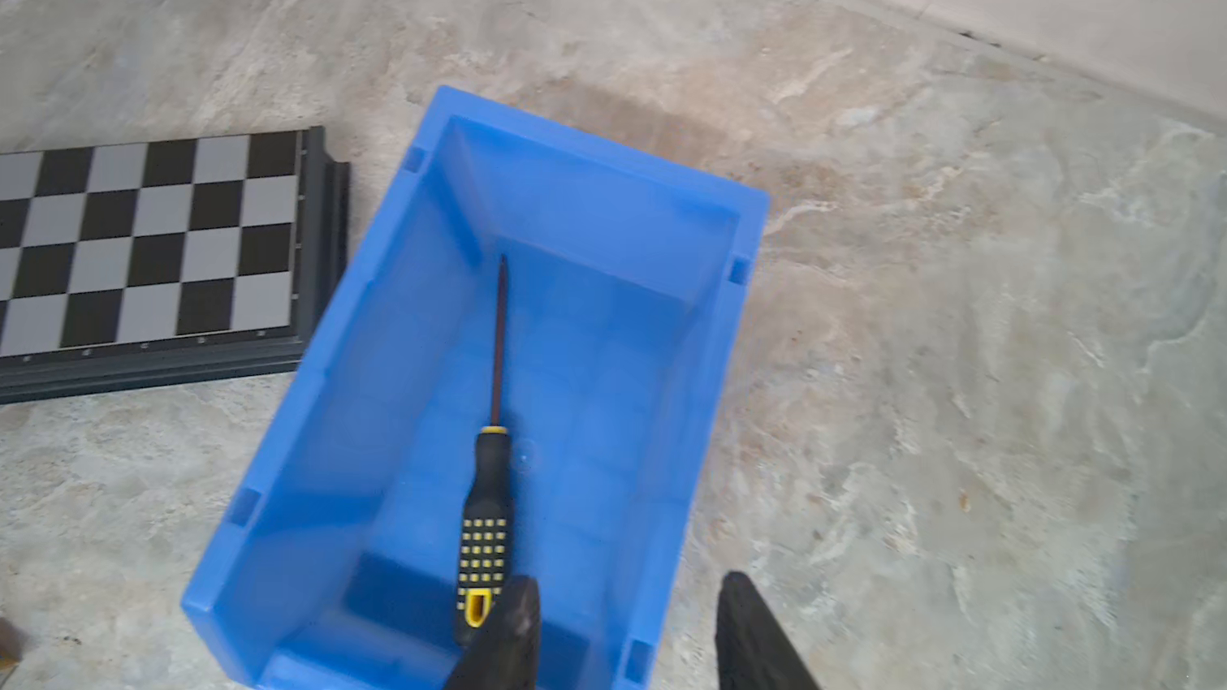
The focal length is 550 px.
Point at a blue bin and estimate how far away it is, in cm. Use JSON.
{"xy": [318, 599], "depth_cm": 24.9}
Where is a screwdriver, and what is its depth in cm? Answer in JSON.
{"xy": [486, 511], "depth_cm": 26.6}
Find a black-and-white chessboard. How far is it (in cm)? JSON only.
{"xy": [64, 271], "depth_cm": 28.8}
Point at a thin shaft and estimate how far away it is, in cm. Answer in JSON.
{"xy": [503, 258], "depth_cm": 32.7}
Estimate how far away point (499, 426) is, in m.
0.292
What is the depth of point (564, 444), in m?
0.302
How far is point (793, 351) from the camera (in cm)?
32.5
